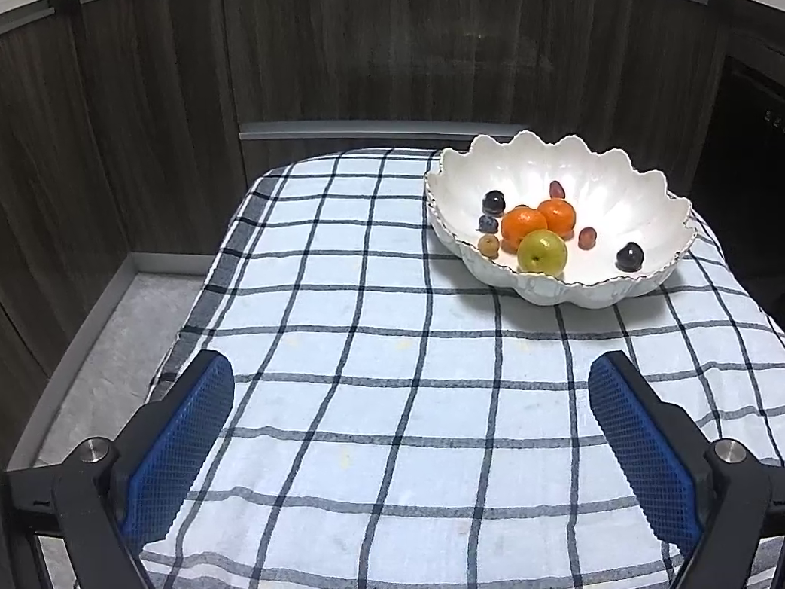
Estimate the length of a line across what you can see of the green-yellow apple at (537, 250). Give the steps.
Physical size ~ 4.6 cm
Edges: (518, 248), (567, 255)
Size in pixels = sqrt((567 - 518)**2 + (255 - 248)**2) = 49 px
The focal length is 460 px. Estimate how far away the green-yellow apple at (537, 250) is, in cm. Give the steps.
Depth = focal length * physical size / size in pixels = 460 * 4.6 / 49 = 43.2 cm
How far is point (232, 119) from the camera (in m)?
0.88
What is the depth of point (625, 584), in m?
0.19
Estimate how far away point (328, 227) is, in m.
0.50
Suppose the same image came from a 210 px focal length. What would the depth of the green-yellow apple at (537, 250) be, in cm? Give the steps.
Depth = focal length * physical size / size in pixels = 210 * 4.6 / 49 = 19.7 cm
